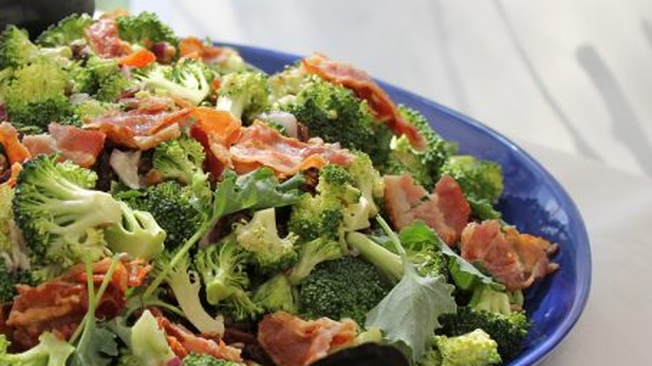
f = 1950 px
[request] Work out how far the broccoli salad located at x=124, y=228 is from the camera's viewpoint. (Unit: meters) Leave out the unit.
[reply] 0.810
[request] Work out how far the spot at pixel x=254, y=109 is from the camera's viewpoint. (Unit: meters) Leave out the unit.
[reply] 0.919
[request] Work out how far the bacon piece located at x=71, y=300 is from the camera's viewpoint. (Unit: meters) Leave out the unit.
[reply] 0.787
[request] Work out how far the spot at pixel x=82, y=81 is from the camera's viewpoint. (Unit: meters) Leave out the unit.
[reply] 0.917
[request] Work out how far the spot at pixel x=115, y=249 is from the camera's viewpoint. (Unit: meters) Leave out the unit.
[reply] 0.808
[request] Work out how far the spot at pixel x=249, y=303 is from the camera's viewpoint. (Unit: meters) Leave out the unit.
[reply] 0.809
